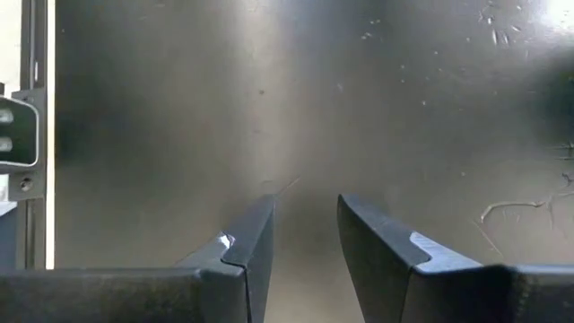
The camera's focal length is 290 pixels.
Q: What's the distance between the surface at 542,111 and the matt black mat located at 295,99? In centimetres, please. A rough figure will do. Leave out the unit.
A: 17
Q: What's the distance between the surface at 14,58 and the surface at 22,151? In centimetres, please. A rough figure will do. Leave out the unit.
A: 9
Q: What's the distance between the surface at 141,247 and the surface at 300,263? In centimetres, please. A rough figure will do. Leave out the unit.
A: 10
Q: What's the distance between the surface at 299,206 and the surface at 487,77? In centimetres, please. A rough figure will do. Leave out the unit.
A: 16
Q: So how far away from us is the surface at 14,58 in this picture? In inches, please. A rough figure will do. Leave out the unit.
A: 8
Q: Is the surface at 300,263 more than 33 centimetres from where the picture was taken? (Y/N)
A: N
